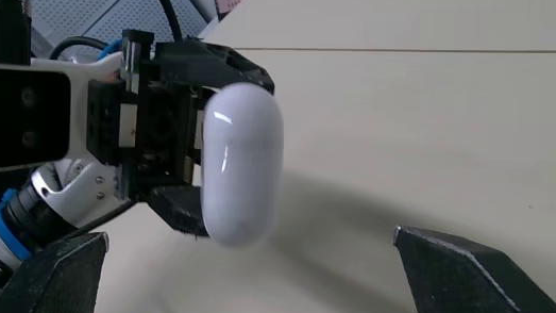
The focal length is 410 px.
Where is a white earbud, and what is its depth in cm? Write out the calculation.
Pixel: (242, 117)
Edge pixels: (239, 245), (245, 83)
Apparent size = √((245 − 239)² + (245 − 83)²) = 162 px
True size ≈ 4.3 cm
Distance = focal length × true size ÷ apparent size = 410 × 4.3 ÷ 162 = 10.9 cm
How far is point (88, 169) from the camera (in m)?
0.278
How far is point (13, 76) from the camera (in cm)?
16.4
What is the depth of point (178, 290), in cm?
33.6
